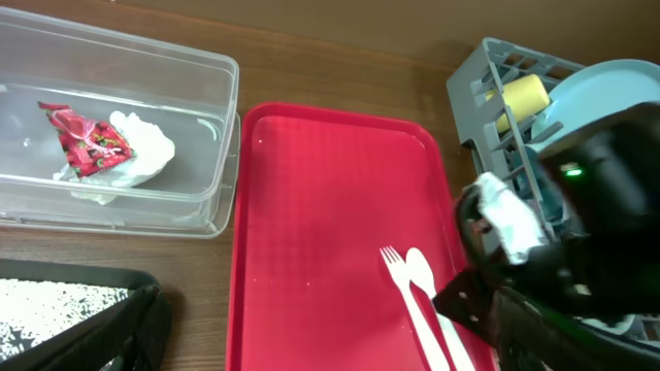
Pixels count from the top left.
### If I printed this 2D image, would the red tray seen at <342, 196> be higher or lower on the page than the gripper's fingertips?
higher

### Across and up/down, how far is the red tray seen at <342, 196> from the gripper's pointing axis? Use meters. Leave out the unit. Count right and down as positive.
0.018, 0.138

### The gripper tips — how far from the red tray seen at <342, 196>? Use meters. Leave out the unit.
0.355

